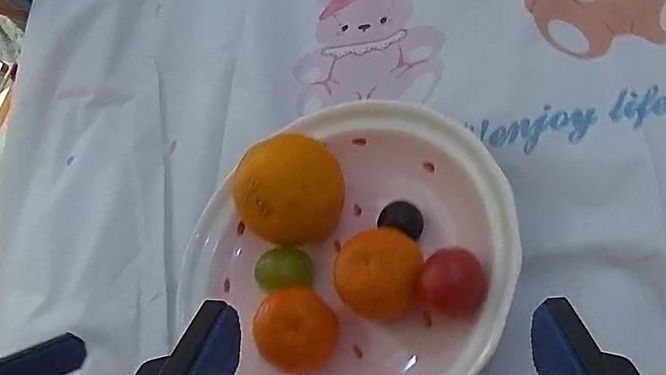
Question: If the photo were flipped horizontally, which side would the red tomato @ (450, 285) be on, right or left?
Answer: left

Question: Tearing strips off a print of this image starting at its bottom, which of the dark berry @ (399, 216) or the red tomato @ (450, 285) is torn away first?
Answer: the red tomato

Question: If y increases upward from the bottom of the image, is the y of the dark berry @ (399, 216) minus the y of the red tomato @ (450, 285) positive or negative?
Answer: positive

